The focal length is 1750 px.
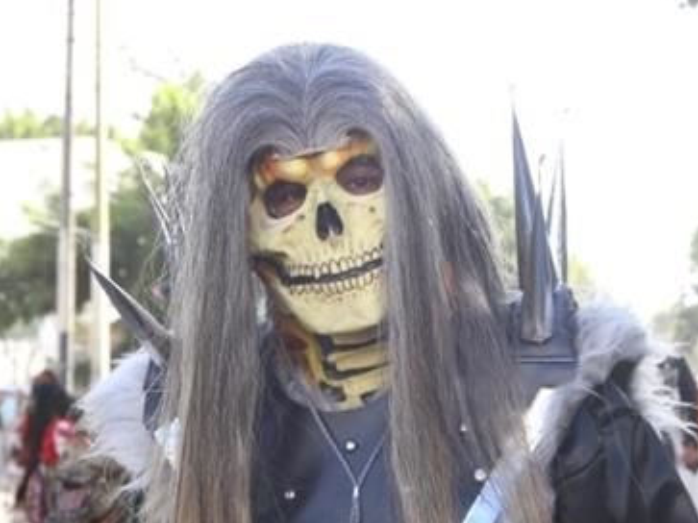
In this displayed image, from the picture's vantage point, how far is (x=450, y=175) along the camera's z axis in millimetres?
2243

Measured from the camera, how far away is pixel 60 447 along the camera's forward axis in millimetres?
8821

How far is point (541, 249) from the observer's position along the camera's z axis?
2.17 meters

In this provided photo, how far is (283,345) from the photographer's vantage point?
232 centimetres

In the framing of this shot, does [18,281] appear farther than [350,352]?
Yes

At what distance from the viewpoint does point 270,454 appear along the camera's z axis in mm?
2226

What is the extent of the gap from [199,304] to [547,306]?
440 millimetres

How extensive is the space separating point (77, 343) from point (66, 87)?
11.1 meters

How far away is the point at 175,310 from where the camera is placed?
2.26 metres

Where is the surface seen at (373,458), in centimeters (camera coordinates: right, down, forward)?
(3, 24, 217)

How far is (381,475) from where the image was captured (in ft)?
7.08

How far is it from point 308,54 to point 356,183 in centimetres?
19

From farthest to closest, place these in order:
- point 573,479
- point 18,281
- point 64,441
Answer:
point 18,281
point 64,441
point 573,479

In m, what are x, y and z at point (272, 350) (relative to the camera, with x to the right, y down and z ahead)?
(-0.10, 0.12, 2.31)

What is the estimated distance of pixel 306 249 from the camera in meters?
2.24

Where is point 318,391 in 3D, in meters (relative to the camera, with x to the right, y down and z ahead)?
(-0.04, 0.17, 2.27)

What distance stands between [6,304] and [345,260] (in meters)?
36.6

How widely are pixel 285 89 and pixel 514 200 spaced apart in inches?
13.0

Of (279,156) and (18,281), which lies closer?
(279,156)

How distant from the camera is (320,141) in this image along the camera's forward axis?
223 centimetres

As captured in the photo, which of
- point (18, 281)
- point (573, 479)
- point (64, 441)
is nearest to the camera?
point (573, 479)

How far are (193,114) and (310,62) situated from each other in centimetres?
21

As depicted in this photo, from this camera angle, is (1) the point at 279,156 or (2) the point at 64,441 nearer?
(1) the point at 279,156
